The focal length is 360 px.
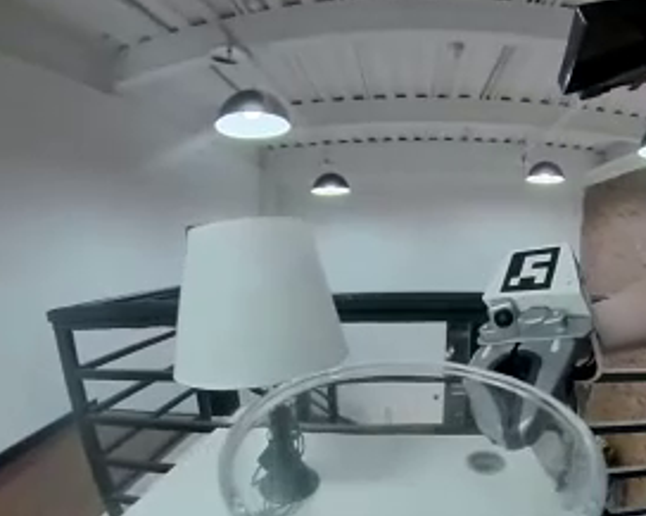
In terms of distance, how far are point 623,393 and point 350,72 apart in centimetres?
442.1

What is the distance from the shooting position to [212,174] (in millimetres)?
4254

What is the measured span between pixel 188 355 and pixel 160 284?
3232mm

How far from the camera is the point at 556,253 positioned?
28.2 cm

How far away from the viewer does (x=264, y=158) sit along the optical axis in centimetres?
531.9

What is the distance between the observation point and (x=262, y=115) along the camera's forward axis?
225.3 cm

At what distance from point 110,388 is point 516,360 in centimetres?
284.6

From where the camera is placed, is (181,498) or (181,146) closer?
(181,498)

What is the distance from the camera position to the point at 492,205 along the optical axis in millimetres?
4698

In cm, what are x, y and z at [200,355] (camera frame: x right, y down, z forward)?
(-13.0, 9.6, 36.5)

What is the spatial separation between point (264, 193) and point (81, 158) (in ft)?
9.28

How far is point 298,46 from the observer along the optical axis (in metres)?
2.62

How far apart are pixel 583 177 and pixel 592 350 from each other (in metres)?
5.63

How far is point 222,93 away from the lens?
3846mm

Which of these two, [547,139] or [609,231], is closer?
[609,231]

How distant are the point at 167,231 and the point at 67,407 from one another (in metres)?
1.80

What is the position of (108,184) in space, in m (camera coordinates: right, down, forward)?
(-1.711, -0.648, 2.840)

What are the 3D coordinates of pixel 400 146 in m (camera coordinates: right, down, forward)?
(1.022, -1.573, 5.009)

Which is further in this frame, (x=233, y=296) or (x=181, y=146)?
(x=181, y=146)

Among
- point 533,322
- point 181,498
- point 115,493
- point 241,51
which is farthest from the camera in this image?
point 241,51

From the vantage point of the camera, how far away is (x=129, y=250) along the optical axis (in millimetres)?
3003

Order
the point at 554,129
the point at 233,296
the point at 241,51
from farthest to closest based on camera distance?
the point at 554,129 > the point at 241,51 > the point at 233,296

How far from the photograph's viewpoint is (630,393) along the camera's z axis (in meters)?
2.84
